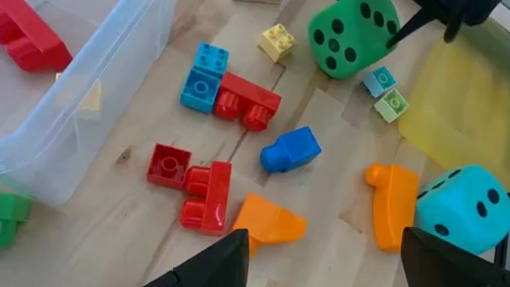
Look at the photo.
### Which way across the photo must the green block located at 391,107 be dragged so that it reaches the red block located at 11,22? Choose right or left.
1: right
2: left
2

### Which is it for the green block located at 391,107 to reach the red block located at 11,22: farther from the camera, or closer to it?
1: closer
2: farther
1

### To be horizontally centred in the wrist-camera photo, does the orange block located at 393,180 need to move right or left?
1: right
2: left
2

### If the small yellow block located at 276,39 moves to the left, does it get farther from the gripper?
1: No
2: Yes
2

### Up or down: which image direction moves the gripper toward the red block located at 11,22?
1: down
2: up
2

